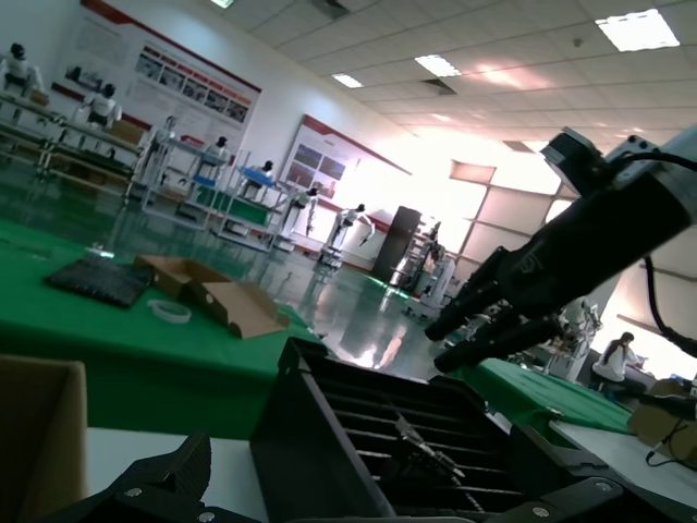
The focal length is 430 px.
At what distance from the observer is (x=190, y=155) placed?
22.281ft

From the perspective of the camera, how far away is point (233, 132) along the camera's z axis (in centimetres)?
735.8

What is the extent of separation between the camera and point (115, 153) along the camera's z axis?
6248 millimetres

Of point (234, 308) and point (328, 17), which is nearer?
point (234, 308)

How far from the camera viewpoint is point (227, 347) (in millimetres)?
961

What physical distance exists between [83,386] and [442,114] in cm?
799.6

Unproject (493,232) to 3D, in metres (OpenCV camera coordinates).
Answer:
(2.816, -0.515, 8.113)

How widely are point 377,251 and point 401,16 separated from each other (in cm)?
435.3

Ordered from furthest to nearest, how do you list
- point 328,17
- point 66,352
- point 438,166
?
point 438,166, point 328,17, point 66,352

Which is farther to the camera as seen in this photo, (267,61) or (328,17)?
(267,61)

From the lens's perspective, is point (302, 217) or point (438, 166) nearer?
point (302, 217)

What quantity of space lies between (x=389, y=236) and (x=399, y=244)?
0.988ft

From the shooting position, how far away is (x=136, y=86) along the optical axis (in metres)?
6.537

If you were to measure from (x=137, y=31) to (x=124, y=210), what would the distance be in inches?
115.74

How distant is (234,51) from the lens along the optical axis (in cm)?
713.7

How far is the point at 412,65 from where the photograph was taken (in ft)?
20.428

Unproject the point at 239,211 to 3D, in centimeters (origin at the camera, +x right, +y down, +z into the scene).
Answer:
(-162.7, -72.9, 652.0)

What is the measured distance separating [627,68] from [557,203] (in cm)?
341.1

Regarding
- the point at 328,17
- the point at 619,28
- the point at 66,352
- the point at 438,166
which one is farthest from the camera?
the point at 438,166

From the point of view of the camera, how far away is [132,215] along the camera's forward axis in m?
5.627

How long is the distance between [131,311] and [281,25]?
6738 mm

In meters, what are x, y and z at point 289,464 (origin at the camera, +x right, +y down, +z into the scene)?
(-0.062, 0.226, 0.468)

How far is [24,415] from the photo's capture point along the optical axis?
31.6 centimetres
